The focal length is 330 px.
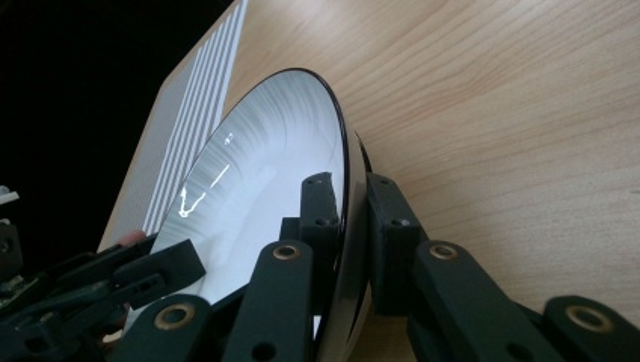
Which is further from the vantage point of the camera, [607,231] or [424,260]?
[607,231]

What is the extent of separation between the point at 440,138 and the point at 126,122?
3.625 feet

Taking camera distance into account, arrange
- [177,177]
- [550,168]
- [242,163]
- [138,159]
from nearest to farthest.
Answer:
[550,168] → [242,163] → [177,177] → [138,159]

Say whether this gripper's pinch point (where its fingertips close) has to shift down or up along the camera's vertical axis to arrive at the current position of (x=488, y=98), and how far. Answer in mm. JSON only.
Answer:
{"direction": "up", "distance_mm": 45}

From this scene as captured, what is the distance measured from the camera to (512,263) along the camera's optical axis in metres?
0.112

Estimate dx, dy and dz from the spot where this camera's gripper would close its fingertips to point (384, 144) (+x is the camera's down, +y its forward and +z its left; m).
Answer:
(-0.029, 0.063, -0.026)

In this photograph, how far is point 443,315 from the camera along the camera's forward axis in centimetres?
5.6

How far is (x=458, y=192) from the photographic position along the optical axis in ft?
0.445

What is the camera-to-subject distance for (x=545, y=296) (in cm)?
10.2

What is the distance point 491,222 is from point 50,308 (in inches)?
7.79

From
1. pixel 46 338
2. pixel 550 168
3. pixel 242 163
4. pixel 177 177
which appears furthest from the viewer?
pixel 177 177

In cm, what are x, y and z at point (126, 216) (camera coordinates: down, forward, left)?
(5.3, 50.3, 29.7)

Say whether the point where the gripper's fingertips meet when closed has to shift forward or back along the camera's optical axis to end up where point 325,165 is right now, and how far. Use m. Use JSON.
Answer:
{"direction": "forward", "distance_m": 0.044}

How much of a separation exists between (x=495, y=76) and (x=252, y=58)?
11.35 inches

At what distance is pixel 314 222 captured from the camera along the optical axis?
78 millimetres

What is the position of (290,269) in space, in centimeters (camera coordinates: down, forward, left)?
(1.8, 6.6, 0.6)

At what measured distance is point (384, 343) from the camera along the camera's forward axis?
132 millimetres

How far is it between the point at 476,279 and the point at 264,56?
1.093 ft

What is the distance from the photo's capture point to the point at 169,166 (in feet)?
1.420

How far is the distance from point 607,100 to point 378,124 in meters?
0.098

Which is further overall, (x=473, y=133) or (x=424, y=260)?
(x=473, y=133)

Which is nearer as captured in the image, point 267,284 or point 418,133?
point 267,284

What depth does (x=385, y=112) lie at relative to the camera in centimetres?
18.4

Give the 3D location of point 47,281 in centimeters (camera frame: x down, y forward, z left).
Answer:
(6.1, 19.8, 16.5)

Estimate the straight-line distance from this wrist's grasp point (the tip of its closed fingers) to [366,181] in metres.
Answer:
0.015

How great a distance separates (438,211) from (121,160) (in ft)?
3.695

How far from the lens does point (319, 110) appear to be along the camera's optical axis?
0.160 meters
